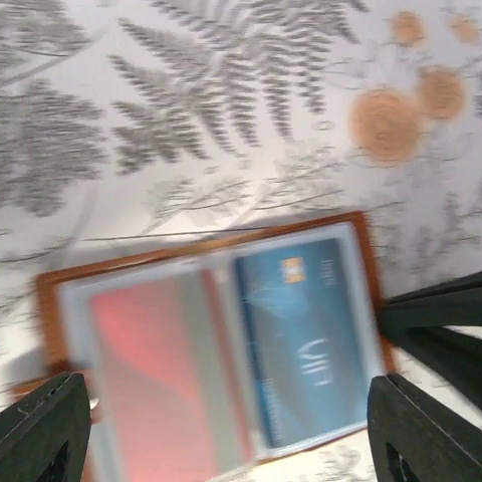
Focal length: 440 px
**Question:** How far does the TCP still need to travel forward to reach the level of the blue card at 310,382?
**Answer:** The remaining forward travel before the fingers are even with the blue card at 310,382 is 3.1 inches.

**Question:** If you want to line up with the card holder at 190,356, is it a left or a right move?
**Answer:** Measured against the claw, the card holder at 190,356 lies left.

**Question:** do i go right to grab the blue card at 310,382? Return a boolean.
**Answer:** true

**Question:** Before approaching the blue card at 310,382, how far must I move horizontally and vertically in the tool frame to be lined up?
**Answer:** In gripper coordinates, pointing the fingers straight at the blue card at 310,382 calls for a shift of 1.4 inches to the right and 2.7 inches down.

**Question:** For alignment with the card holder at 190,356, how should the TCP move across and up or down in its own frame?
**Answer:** The alignment correction needed for the card holder at 190,356 in the gripper's frame is 0.7 inches to the left and 2.0 inches down.

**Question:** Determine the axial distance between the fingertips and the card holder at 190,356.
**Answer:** The approach depth from the fingertips to the card holder at 190,356 is about 2.9 inches.

